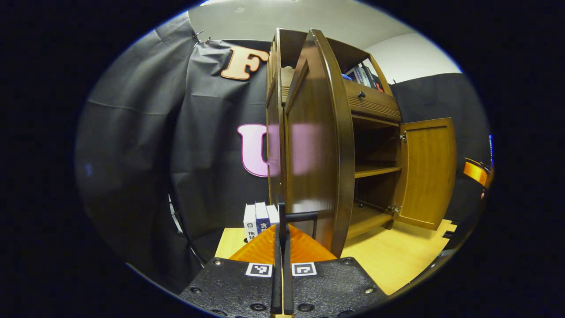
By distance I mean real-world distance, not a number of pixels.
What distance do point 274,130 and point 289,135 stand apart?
10.9cm

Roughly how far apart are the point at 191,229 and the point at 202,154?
1.291ft

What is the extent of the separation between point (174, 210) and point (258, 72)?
89.0cm

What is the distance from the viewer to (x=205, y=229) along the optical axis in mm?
530

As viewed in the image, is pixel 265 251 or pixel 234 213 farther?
pixel 234 213

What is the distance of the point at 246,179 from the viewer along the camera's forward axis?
0.688 m

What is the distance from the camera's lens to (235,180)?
0.658 m

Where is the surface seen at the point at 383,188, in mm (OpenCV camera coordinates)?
(529, 157, 582)

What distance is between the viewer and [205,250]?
50.8 cm

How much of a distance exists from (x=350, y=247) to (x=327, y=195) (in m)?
0.573

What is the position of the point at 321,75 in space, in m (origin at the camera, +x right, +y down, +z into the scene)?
(0.044, -0.108, 0.124)

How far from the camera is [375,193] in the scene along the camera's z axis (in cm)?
64.5

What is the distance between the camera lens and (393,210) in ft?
1.622

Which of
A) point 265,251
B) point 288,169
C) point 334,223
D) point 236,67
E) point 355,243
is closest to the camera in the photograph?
point 265,251

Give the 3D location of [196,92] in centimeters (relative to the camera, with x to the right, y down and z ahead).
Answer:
(-38.1, -35.4, 47.5)

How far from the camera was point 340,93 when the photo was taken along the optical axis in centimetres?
11.2

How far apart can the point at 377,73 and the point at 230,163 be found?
92.8cm

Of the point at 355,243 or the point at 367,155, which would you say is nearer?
the point at 355,243

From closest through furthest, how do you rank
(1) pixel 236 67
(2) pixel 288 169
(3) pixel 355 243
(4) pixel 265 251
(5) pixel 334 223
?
(4) pixel 265 251 → (5) pixel 334 223 → (2) pixel 288 169 → (3) pixel 355 243 → (1) pixel 236 67

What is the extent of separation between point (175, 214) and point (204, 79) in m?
0.708

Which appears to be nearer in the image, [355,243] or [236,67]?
[355,243]

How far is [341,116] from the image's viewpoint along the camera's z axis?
113 mm

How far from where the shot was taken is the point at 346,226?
0.369 ft
